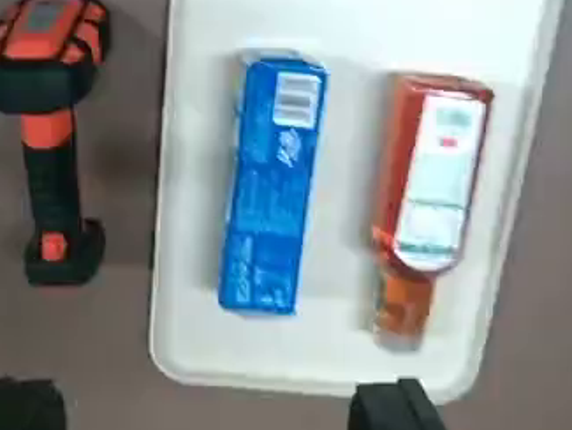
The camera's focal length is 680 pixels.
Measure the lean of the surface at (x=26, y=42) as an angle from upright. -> 24 degrees.
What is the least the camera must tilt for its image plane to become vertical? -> 70 degrees.
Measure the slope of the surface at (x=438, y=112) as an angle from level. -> 5 degrees.
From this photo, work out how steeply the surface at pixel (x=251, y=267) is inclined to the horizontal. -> 2 degrees.
